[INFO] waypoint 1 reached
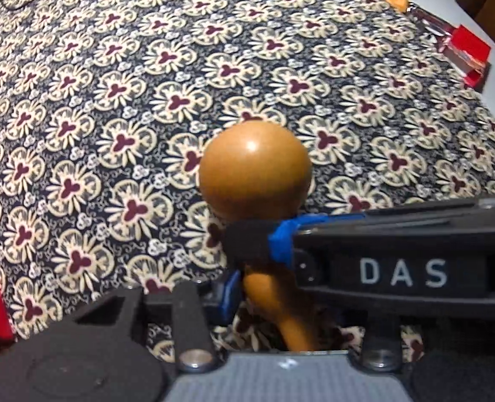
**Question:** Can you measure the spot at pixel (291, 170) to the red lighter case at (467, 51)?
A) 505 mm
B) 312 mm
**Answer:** A

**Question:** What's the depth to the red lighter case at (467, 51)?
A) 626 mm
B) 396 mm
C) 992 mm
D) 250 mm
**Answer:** B

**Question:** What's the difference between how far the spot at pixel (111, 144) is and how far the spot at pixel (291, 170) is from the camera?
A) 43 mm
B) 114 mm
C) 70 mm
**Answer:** C

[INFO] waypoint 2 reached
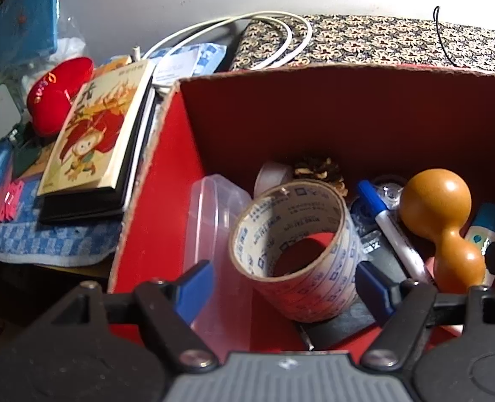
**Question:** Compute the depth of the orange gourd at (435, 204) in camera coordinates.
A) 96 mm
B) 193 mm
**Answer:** B

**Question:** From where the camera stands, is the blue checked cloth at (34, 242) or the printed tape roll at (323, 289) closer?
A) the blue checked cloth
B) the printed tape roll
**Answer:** B

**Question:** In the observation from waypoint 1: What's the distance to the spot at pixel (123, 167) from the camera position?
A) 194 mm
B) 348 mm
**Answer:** A

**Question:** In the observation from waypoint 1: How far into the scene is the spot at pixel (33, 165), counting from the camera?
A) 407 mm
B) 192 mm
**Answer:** B

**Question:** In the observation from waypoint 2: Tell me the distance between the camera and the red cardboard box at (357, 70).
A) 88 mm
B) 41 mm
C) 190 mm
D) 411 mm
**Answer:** C

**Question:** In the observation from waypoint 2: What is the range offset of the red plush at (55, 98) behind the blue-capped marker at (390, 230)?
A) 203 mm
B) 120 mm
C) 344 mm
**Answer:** A

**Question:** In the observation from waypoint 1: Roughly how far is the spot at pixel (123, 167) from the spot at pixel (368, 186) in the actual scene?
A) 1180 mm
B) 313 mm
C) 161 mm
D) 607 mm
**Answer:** C

